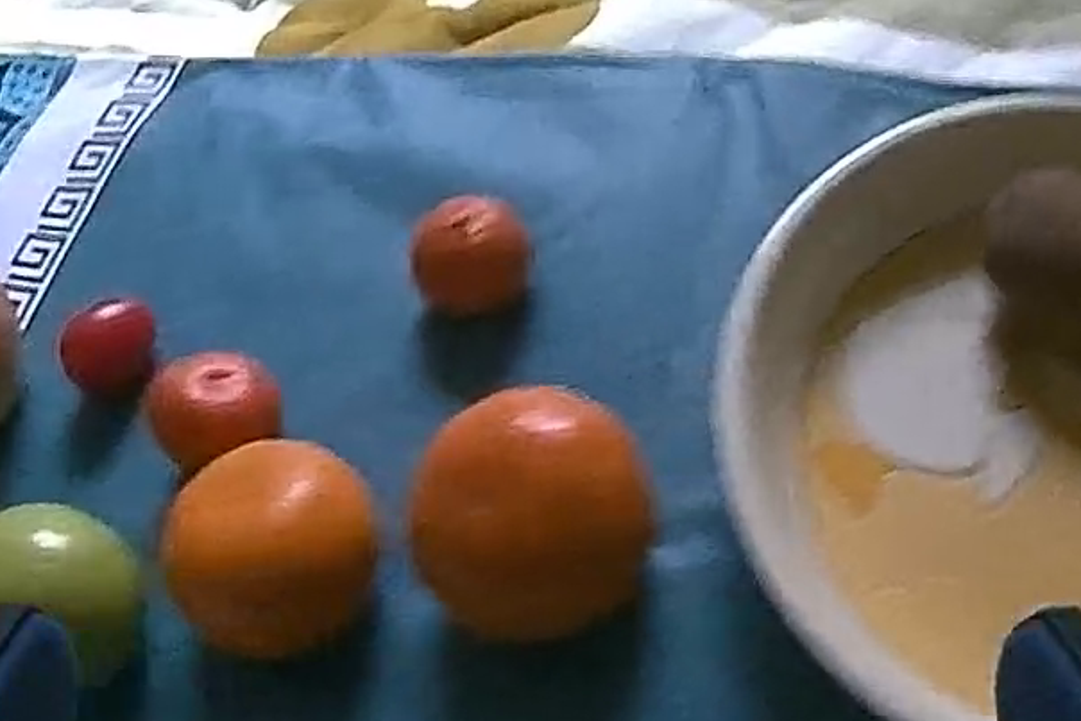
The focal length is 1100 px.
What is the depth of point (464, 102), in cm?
39.7
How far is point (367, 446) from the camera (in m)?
0.318
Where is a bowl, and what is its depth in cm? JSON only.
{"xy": [947, 161], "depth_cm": 30.3}
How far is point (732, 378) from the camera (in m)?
0.264
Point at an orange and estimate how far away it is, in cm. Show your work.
Location: (528, 517)
Endpoints: (531, 387), (531, 641)
Size in the image = 641 - 387 = 254 px
Actual size: about 6.0 cm
Depth = focal length * actual size / size in the image = 1100 * 6.0 / 254 = 26.0 cm
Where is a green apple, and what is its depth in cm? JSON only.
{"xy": [33, 557], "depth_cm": 26.0}
